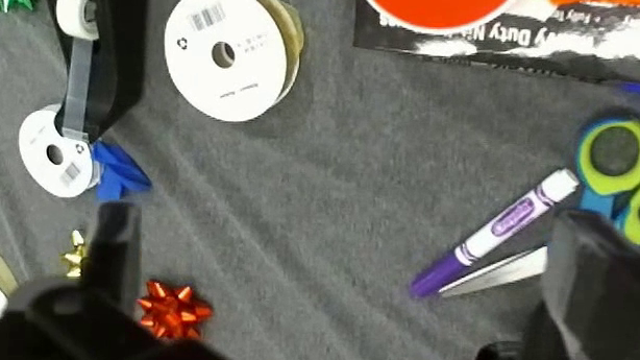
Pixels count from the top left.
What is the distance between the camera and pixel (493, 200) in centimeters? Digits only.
53.6
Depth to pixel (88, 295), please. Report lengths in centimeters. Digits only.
11.3
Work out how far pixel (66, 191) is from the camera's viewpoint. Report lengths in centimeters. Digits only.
67.9
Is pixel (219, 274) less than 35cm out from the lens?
no
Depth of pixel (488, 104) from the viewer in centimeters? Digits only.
51.2
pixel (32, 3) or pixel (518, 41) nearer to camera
pixel (518, 41)
